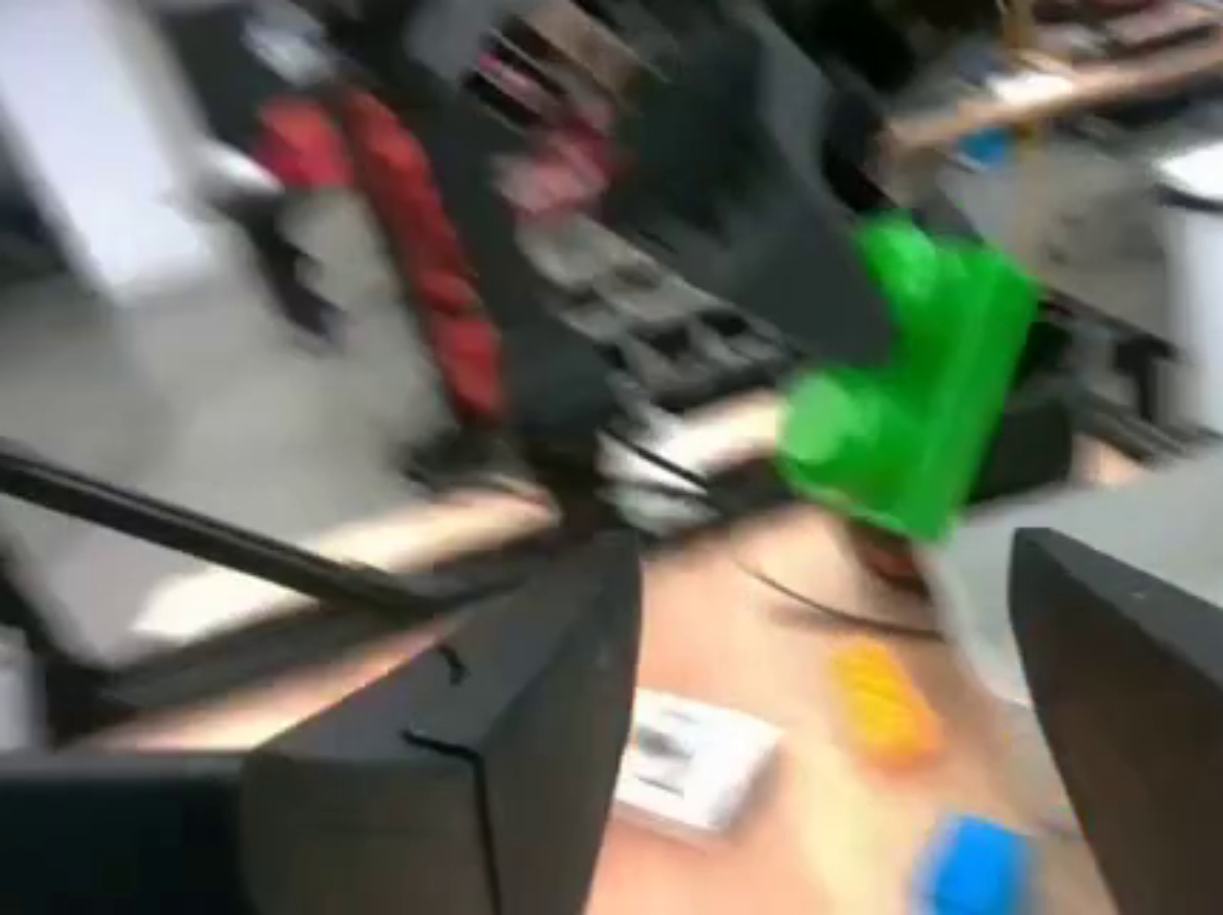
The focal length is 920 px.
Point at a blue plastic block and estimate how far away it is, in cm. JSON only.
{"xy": [979, 862], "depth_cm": 35.3}
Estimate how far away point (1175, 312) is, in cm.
271.1
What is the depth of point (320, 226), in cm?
254.2
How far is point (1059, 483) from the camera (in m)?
0.50
